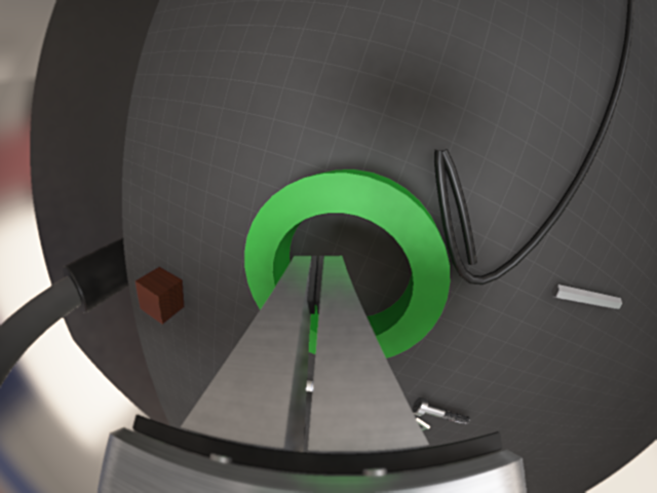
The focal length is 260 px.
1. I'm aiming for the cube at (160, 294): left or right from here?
Left.
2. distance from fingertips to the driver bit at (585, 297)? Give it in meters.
0.175 meters.
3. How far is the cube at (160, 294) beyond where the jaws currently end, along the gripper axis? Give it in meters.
0.025 meters.
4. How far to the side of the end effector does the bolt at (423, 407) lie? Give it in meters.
Right by 0.079 meters.
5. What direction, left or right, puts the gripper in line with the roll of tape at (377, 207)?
Right.
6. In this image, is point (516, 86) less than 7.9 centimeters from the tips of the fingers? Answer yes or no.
No.
